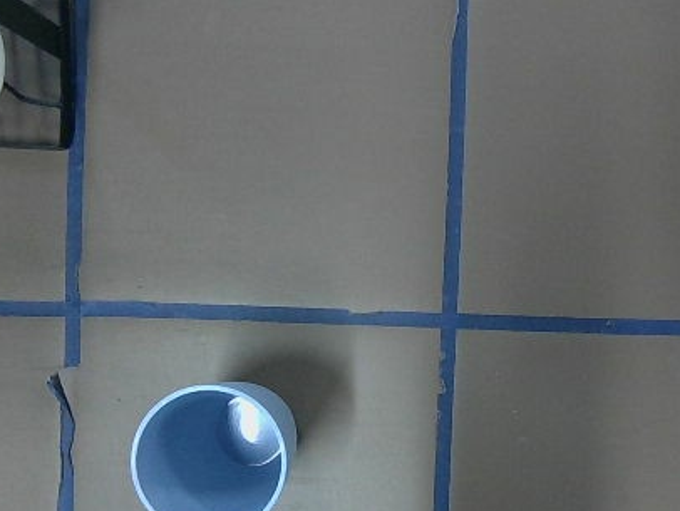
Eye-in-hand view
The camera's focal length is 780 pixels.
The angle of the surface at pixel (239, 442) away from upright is 87°.
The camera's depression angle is 84°.
